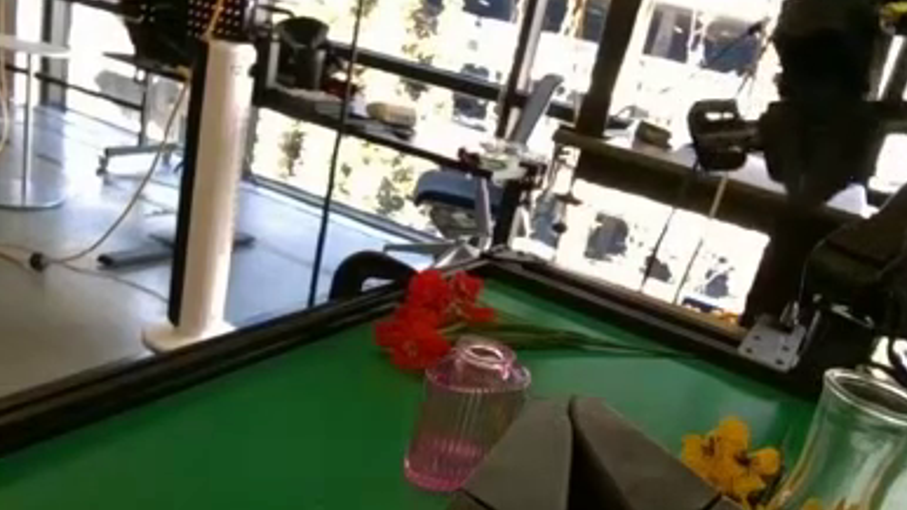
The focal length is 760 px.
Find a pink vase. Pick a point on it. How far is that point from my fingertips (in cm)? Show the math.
Where the fingertips would meet: at (552, 439), depth ≈ 11.0 cm
Pink vase: at (468, 417), depth ≈ 42.0 cm
Forward = object depth - fingertip depth = 42.0 - 11.0 = 31.0 cm
Right of the fingertips ≈ -1.8 cm
Down from the fingertips ≈ 4.2 cm
Total distance = sqrt(forward^2 + right^2 + down^2) = sqrt(31.0^2 + (-1.8)^2 + 4.2^2) = 31.3 cm
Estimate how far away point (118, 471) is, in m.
0.383
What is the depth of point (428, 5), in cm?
358.2
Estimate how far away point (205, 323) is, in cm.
229.4
